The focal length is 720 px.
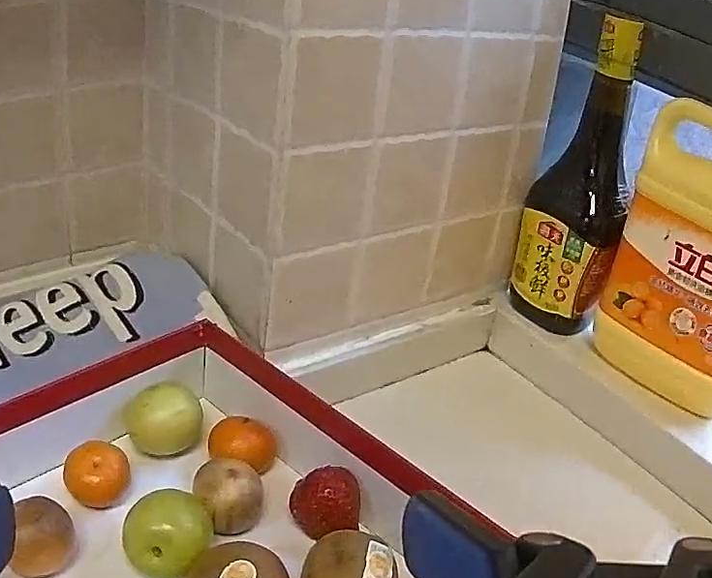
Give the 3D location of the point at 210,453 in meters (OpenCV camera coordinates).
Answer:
(-0.088, 0.102, 0.433)

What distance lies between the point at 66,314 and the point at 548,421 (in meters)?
0.393

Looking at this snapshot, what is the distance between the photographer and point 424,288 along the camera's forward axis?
0.580 metres

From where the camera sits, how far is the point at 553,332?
24.07 inches

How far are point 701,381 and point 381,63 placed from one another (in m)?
0.335

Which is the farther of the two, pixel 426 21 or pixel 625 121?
pixel 625 121

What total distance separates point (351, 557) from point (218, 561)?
65mm

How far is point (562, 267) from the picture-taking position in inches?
22.82

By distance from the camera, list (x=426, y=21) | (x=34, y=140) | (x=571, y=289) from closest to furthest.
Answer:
1. (x=426, y=21)
2. (x=34, y=140)
3. (x=571, y=289)

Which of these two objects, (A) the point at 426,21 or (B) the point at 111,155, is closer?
(A) the point at 426,21

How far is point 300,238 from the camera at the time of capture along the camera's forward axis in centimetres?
47.5

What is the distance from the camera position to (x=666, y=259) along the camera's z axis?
512 mm

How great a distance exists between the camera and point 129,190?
58.8 cm

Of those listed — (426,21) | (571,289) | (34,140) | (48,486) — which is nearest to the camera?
(48,486)

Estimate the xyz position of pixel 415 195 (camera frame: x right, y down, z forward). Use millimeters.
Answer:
(44, -67, 522)

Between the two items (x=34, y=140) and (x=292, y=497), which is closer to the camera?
(x=292, y=497)

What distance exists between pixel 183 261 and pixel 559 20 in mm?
354

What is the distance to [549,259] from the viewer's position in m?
0.585

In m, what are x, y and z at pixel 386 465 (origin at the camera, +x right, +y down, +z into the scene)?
(0.018, 0.096, 0.392)

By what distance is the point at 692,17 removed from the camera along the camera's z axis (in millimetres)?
491

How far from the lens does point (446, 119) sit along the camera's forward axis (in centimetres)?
50.5

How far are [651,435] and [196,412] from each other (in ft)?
1.146

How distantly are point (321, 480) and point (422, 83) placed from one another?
0.265m
